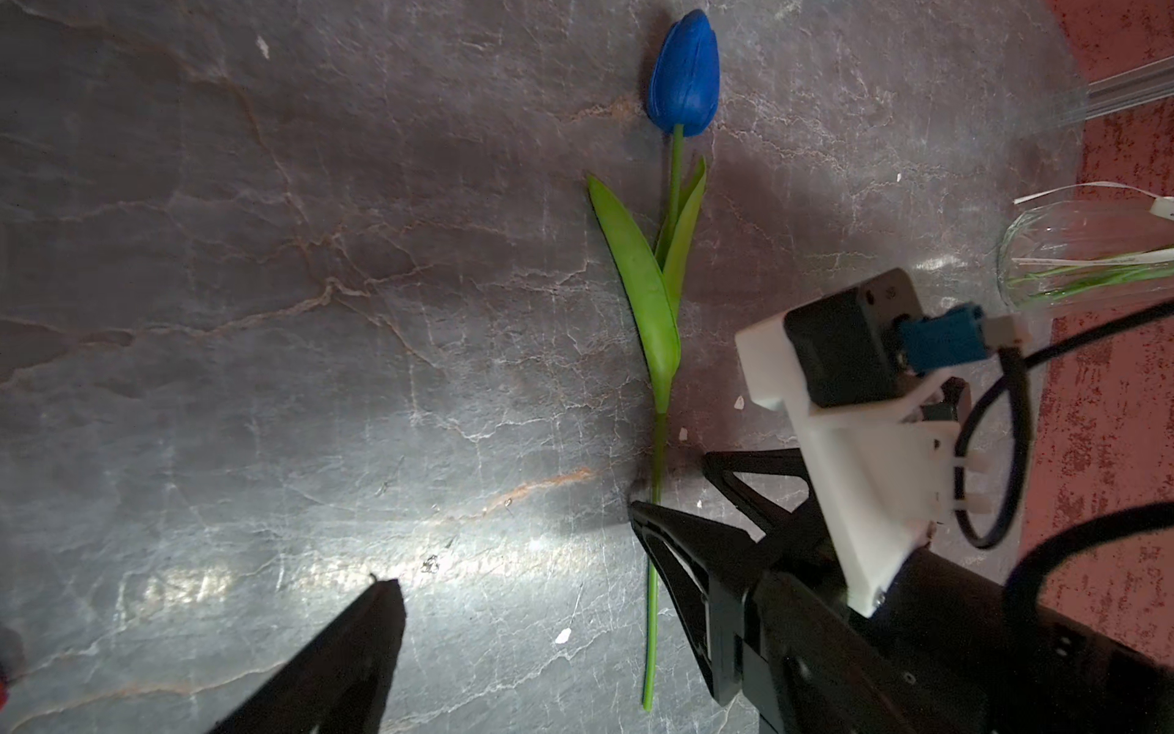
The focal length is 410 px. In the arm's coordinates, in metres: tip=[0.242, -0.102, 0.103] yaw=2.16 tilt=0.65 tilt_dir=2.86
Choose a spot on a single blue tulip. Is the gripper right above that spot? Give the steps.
Single blue tulip: at (685, 74)
Where the gripper would land: (471, 477)
Error right in the image ≈ 0.095 m
Error up in the image ≈ 0.170 m
Image right, in the arm's axes = (cos(yaw), sin(yaw)) = (cos(2.16), sin(2.16)) = (-0.556, 0.831)
Image up, in the arm's axes = (-sin(yaw), cos(yaw)) = (-0.831, -0.556)
Move = error right · image right + error up · image up = 0.095 · (-0.556, 0.831) + 0.170 · (-0.831, -0.556) = (-0.194, -0.016) m
New position = tip + move = (0.242, -0.102) + (-0.194, -0.016) = (0.048, -0.118) m
Length of the move = √((-0.194)² + (-0.016)²) = 0.195 m
Lined up (within 0.02 m)? 0.195 ≥ 0.02, so no
